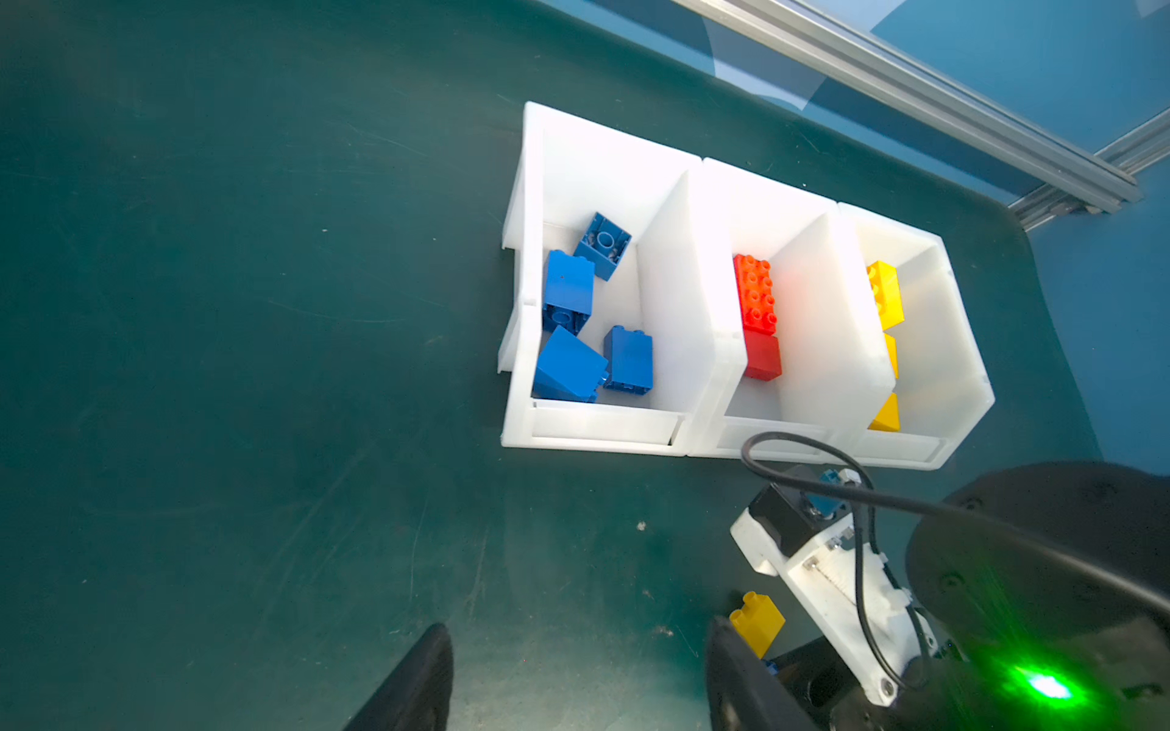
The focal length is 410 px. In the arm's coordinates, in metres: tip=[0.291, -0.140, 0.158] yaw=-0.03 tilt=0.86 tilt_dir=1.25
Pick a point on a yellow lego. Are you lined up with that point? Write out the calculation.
Yellow lego: pixel (757, 620)
Where the gripper would land, going straight down: (487, 582)
Offset right in the image ≈ 0.168 m
Offset up in the image ≈ -0.024 m
Image right, in the arm's axes = (cos(yaw), sin(yaw)) = (cos(-0.03), sin(-0.03)) = (1.000, -0.030)
Image up, in the arm's axes = (-sin(yaw), cos(yaw)) = (0.030, 1.000)
Move = offset right * image right + offset up * image up = 0.168 * (1.000, -0.030) + (-0.024) * (0.030, 1.000) = (0.167, -0.029) m
Goal = tip + move = (0.291, -0.140) + (0.167, -0.029) = (0.458, -0.169) m
Length of the move = sqrt(0.167^2 + (-0.029)^2) = 0.169 m
Lined up (within 0.02 m)? 0.169 >= 0.02, so no
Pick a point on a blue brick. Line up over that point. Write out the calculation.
Blue brick: pixel (627, 346)
Where the gripper would land, going straight down: (487, 582)
Offset right in the image ≈ 0.082 m
Offset up in the image ≈ 0.137 m
Image right, in the arm's axes = (cos(yaw), sin(yaw)) = (cos(-0.03), sin(-0.03)) = (1.000, -0.030)
Image up, in the arm's axes = (-sin(yaw), cos(yaw)) = (0.030, 1.000)
Move = offset right * image right + offset up * image up = 0.082 * (1.000, -0.030) + 0.137 * (0.030, 1.000) = (0.086, 0.135) m
Goal = tip + move = (0.291, -0.140) + (0.086, 0.135) = (0.377, -0.005) m
Length of the move = sqrt(0.086^2 + 0.135^2) = 0.160 m
Lined up already (within 0.02 m)? 0.160 >= 0.02, so no
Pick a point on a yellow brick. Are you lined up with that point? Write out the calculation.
Yellow brick: pixel (891, 424)
Where the gripper would land, going straight down: (487, 582)
Offset right in the image ≈ 0.302 m
Offset up in the image ≈ 0.101 m
Image right, in the arm's axes = (cos(yaw), sin(yaw)) = (cos(-0.03), sin(-0.03)) = (1.000, -0.030)
Image up, in the arm's axes = (-sin(yaw), cos(yaw)) = (0.030, 1.000)
Move = offset right * image right + offset up * image up = 0.302 * (1.000, -0.030) + 0.101 * (0.030, 1.000) = (0.305, 0.092) m
Goal = tip + move = (0.291, -0.140) + (0.305, 0.092) = (0.596, -0.048) m
Length of the move = sqrt(0.305^2 + 0.092^2) = 0.319 m
Lined up (within 0.02 m)? 0.319 >= 0.02, so no
